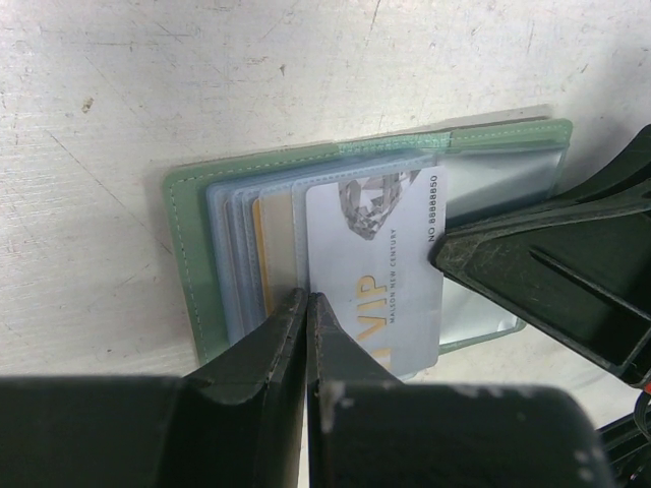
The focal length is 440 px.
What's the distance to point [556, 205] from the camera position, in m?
0.17 m.
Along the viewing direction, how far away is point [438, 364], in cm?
22 cm.
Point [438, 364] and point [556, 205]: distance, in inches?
4 in.
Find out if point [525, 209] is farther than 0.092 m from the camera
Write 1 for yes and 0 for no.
1
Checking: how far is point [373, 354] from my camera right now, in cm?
18 cm.
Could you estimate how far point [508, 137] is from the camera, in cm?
18 cm.
